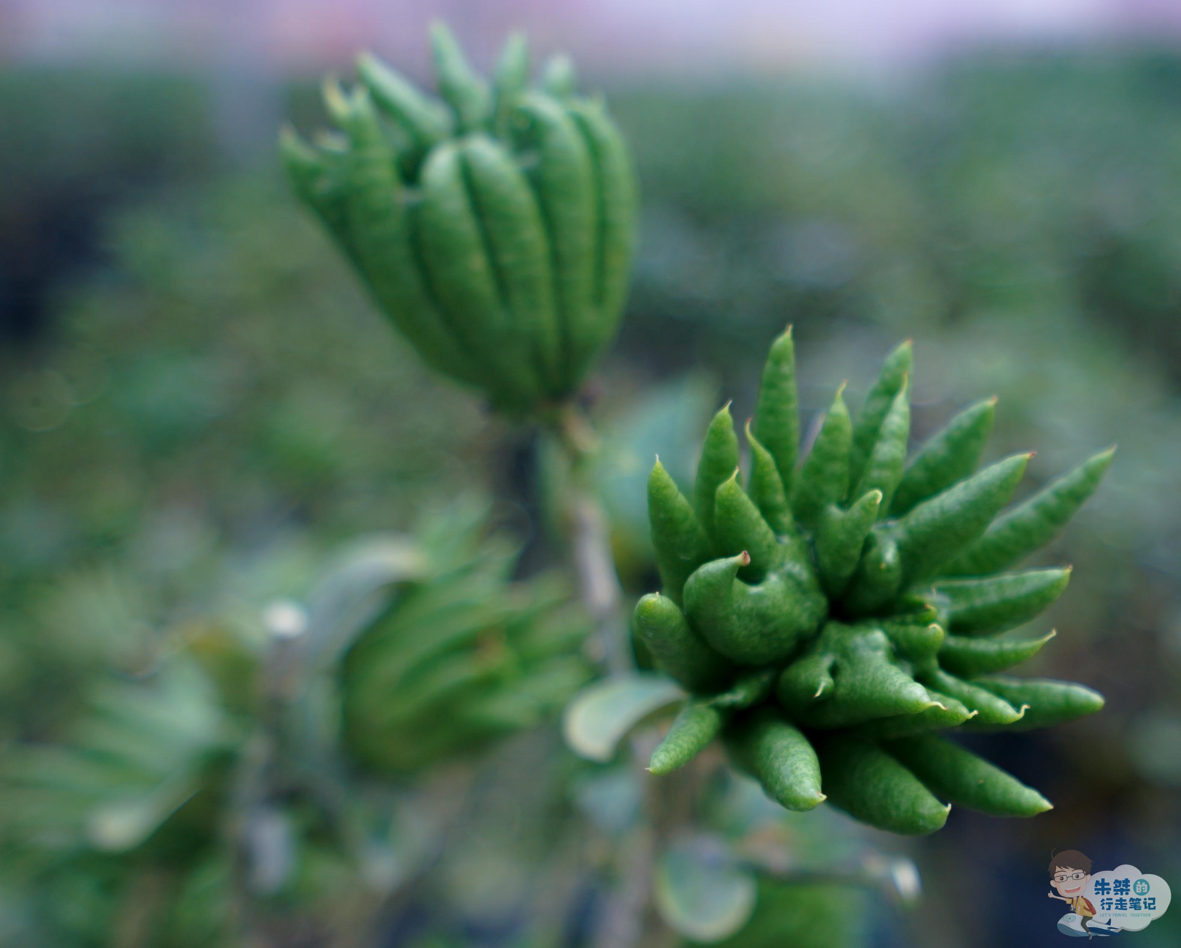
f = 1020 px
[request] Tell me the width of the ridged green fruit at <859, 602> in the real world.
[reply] 8.9 centimeters
